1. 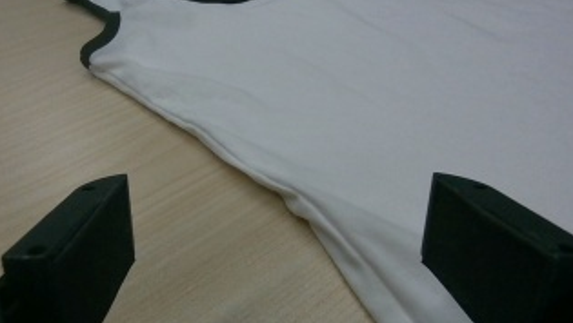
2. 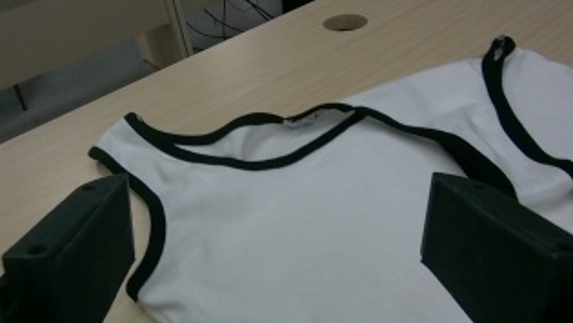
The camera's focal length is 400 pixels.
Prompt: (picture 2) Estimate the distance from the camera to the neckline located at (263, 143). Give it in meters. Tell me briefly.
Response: Depth: 0.297 meters.

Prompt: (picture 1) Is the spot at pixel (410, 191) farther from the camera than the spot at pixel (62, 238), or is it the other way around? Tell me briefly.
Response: The spot at pixel (410, 191).

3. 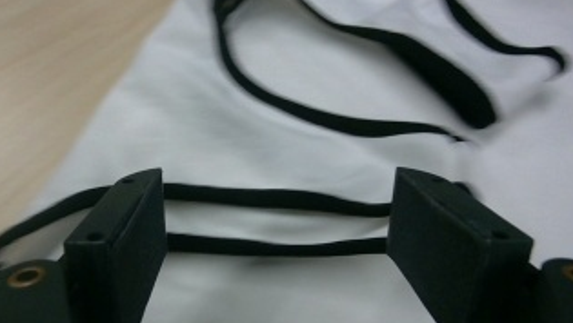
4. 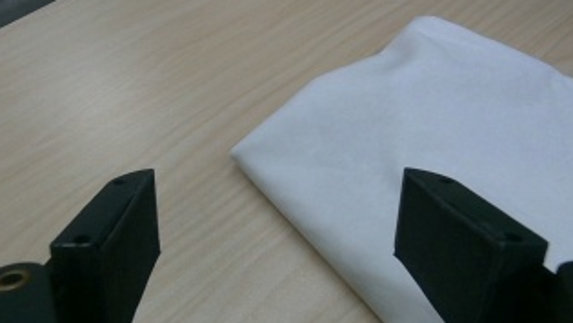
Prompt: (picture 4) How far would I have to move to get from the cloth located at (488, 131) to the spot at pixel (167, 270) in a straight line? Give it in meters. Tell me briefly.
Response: Close to 0.170 meters.

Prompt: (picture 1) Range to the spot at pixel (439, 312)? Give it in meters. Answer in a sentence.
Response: Its depth is about 0.129 meters.

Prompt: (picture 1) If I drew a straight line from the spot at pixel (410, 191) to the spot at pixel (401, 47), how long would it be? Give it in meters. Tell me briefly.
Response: 0.122 meters

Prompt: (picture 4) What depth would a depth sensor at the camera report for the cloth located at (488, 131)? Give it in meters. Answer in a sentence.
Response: The cloth located at (488, 131) sits about 0.196 meters away.

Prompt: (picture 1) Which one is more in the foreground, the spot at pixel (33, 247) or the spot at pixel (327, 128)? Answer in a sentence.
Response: That's the spot at pixel (33, 247).

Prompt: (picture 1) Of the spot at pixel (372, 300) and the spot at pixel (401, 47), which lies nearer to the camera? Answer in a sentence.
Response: The spot at pixel (372, 300) is closer.

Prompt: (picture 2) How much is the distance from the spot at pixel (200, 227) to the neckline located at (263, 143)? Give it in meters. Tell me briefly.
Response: ~0.087 meters

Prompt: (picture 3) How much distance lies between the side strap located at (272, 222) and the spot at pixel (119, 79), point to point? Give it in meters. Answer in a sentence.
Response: It comes to 0.115 meters.

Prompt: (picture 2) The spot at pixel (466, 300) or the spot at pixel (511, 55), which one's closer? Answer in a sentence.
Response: I'd say the spot at pixel (466, 300).

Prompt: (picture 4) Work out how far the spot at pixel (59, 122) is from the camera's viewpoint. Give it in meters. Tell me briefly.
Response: Somewhere near 0.259 meters.

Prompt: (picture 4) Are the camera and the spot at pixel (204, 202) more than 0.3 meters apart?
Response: no

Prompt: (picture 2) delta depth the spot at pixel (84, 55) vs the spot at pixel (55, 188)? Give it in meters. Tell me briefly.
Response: 1.022 meters.

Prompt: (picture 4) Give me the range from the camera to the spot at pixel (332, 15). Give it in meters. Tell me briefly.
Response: About 0.306 meters.

